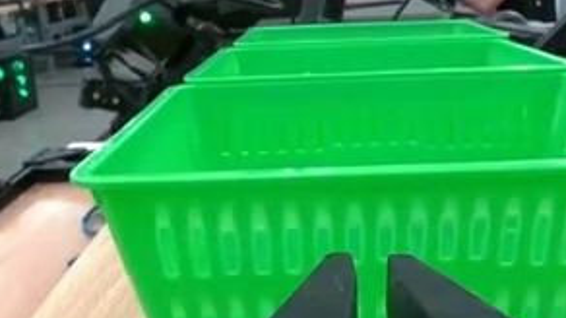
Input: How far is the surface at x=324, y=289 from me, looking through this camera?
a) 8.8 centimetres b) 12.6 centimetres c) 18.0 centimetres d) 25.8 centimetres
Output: a)
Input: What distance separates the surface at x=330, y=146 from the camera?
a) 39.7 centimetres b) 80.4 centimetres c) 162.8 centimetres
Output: a)
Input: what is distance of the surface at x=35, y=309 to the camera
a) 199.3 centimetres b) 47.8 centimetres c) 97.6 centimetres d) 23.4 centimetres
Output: b)
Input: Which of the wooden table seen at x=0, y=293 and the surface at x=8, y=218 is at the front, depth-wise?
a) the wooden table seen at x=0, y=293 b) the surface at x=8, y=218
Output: a)
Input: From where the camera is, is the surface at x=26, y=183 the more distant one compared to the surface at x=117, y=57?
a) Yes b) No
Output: a)
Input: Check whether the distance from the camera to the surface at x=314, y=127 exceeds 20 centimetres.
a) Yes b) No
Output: a)
